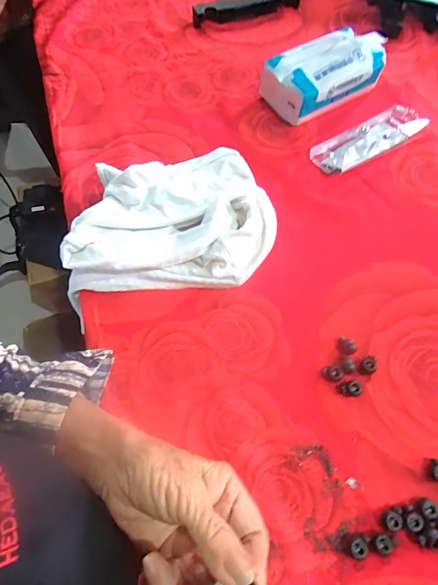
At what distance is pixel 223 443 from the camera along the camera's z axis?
302 millimetres

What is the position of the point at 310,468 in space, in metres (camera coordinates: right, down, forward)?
(0.081, 0.156, 0.298)

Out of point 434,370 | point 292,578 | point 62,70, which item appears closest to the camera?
point 292,578

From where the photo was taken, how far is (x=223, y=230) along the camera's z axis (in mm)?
348

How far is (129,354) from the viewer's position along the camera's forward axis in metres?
0.343

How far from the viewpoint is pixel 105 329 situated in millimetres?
353

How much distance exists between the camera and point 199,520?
0.195 meters

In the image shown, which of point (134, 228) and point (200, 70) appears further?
point (200, 70)

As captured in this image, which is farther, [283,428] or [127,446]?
[283,428]

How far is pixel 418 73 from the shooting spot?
524 mm

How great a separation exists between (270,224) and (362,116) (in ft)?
0.802

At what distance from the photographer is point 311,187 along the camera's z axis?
0.426 metres

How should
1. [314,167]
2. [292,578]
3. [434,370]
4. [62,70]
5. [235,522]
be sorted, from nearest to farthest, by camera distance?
[235,522], [292,578], [434,370], [314,167], [62,70]

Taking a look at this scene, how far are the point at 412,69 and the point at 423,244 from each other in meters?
0.332

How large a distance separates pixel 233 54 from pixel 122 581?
26.44 inches

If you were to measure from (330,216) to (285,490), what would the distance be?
0.976 ft

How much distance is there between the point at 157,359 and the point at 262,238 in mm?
169

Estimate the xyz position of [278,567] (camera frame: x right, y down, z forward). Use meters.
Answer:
(0.046, 0.212, 0.260)

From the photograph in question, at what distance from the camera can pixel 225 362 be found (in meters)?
0.337

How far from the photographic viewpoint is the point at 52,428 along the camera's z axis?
25.2 centimetres

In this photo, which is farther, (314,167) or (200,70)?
(200,70)

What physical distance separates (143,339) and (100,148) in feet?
0.924

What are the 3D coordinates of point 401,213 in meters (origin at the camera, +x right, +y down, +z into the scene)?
(0.220, -0.096, 0.407)
